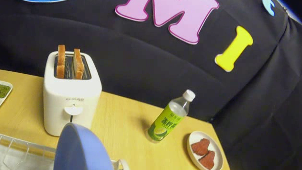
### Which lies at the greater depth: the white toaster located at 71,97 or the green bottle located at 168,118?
green bottle

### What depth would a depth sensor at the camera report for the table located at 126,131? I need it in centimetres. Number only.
44.3

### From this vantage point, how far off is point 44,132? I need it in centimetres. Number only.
30.0

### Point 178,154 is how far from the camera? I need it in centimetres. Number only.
45.7

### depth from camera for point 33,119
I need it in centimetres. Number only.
31.1

